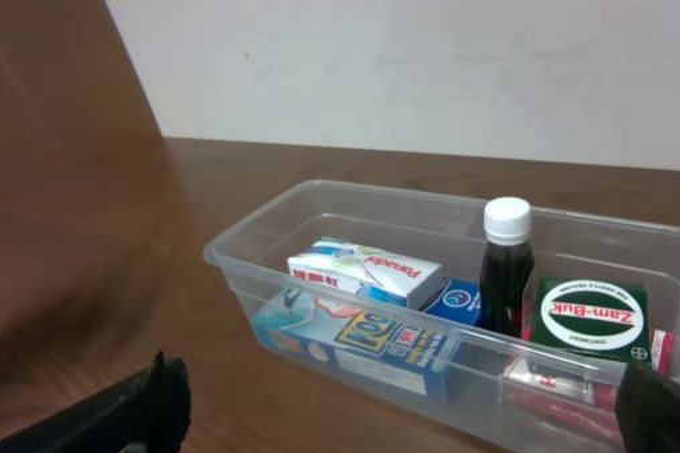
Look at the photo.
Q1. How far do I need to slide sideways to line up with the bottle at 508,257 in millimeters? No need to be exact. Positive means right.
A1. 67

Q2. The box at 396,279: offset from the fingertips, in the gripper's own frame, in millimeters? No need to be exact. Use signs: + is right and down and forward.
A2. -6, 90, 208

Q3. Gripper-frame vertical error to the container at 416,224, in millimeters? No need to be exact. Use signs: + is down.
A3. 69

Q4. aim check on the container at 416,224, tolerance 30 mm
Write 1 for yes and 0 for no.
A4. 0

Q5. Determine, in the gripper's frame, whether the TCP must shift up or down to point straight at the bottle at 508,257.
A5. down

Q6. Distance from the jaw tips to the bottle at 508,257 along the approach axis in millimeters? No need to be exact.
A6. 176

